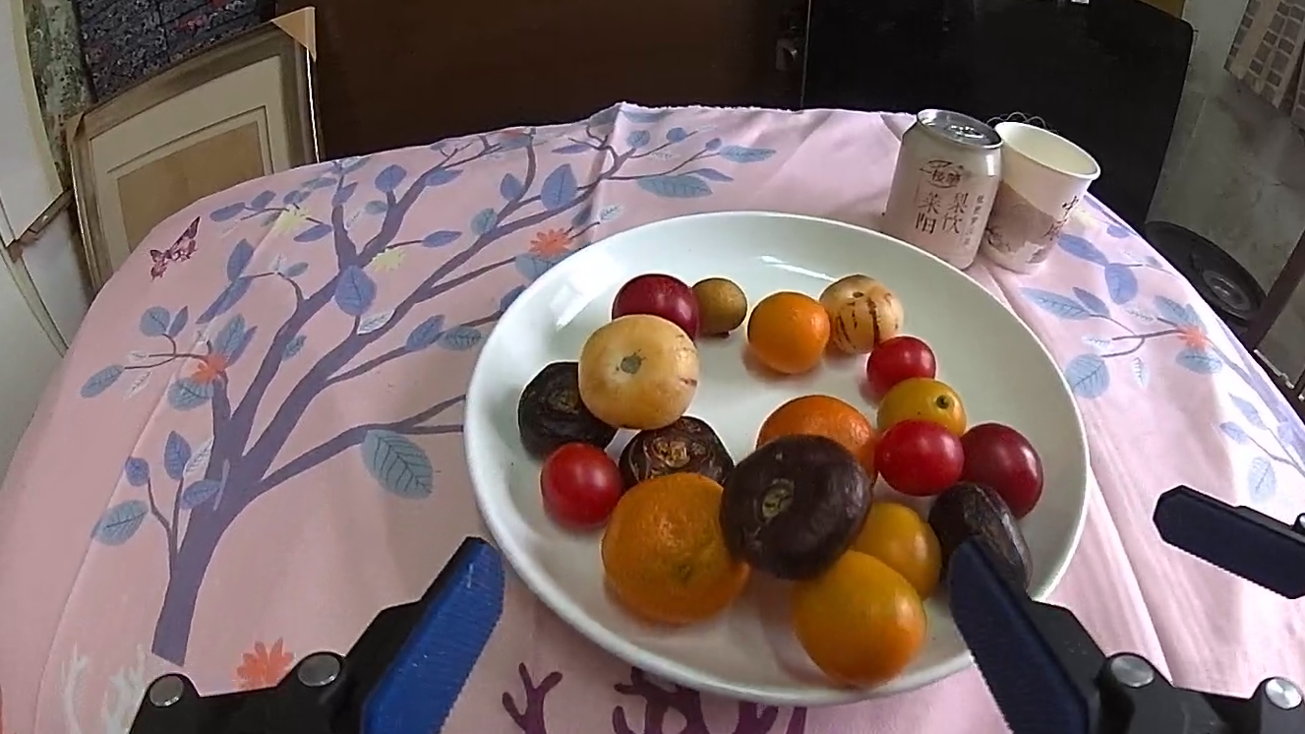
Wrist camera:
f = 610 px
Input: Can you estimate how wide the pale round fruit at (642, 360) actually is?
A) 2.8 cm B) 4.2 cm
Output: B
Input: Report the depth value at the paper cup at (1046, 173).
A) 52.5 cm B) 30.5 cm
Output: B
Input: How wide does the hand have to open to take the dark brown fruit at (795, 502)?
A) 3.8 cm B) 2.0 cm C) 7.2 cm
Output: A
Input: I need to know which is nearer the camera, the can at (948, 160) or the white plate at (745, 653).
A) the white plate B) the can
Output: A
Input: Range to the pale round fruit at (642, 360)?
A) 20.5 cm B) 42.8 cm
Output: A
